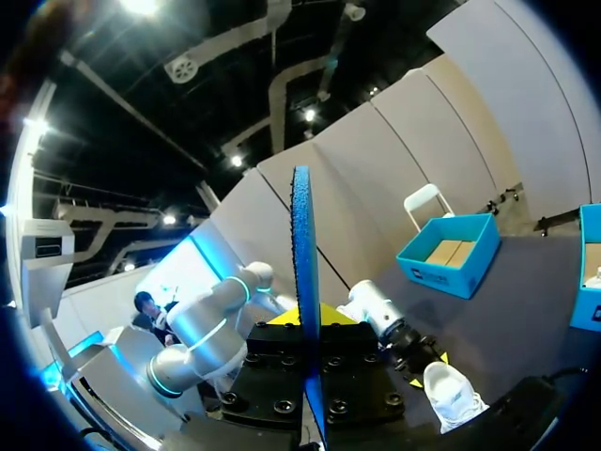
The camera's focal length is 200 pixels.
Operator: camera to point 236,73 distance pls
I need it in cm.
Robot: I'd say 295.2 cm.
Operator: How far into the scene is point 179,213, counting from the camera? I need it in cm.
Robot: It's 509.0 cm away.
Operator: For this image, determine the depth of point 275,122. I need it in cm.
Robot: 492.5 cm from the camera.
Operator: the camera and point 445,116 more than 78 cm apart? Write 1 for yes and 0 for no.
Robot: 1
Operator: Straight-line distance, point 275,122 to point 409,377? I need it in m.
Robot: 5.870 m or so.
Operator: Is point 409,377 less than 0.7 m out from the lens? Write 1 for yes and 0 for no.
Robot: 1
